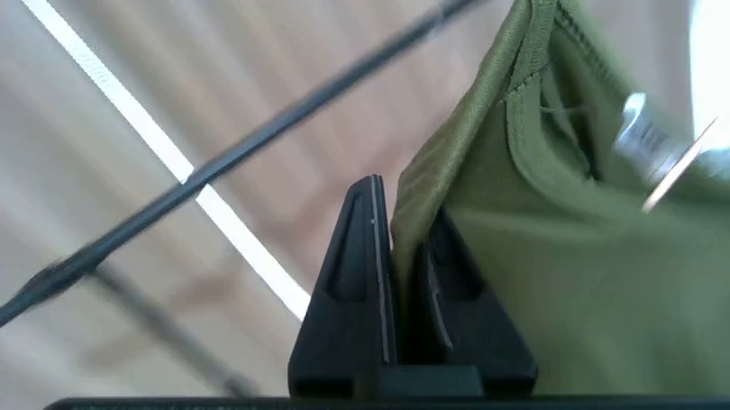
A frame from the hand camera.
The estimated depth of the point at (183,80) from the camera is 62.8 cm.
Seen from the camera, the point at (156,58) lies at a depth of 60.2 cm.
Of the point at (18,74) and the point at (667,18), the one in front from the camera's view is the point at (18,74).
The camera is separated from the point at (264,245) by 79.5 cm.
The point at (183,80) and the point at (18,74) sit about 22.2 cm from each other.
